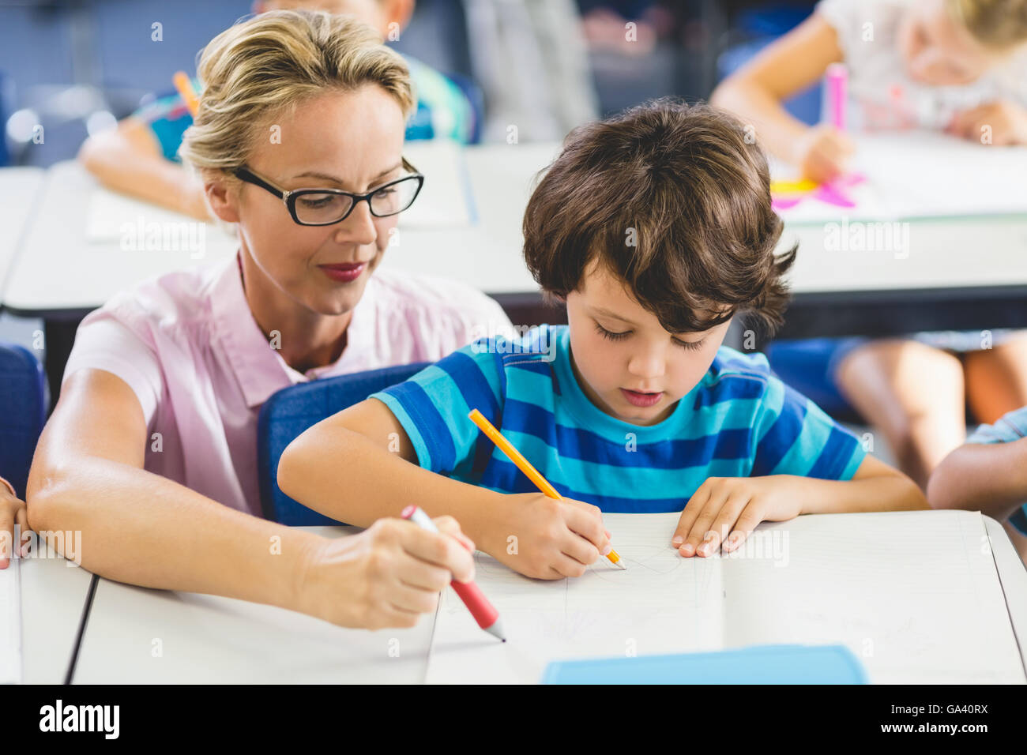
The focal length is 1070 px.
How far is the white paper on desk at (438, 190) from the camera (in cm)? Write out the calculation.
Edges: (437, 141), (437, 228)
Physical size ≈ 18.0 cm
Size in the image = 228 - 141 = 87 px
Depth = focal length × physical size / size in the image = 1070 × 18.0 / 87 = 221.4 cm
